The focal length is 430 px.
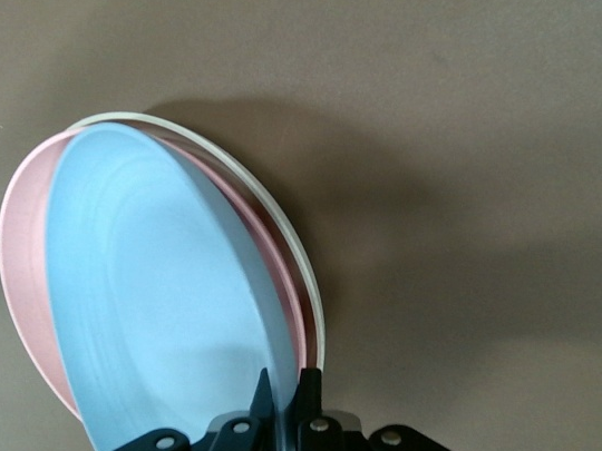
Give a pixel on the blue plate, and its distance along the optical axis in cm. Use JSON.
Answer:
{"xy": [161, 301], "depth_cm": 22.2}

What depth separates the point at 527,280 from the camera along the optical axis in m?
0.155

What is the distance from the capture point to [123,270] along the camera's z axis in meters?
0.229

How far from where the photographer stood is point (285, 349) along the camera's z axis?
145 millimetres

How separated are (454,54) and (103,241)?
18.6 centimetres

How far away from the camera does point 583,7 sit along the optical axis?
12.7 centimetres

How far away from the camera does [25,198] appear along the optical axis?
0.264 meters

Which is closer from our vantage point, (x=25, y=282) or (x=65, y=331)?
(x=65, y=331)

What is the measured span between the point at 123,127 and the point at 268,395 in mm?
114

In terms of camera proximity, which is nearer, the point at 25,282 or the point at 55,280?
the point at 55,280

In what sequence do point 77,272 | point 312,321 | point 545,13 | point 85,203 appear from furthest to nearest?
point 77,272, point 85,203, point 312,321, point 545,13

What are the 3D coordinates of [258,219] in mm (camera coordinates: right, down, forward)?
(-17, -2, 178)

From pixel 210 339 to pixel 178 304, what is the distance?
0.024 m

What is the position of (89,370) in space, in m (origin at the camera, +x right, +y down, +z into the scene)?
(-0.120, 0.083, 0.247)

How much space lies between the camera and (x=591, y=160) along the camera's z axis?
13.5 cm

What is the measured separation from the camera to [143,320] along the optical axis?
0.232 meters

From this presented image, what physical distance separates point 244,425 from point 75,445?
349mm

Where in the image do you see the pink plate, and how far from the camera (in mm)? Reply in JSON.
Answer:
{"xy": [22, 256], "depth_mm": 283}

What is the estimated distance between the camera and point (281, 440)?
5.14 inches
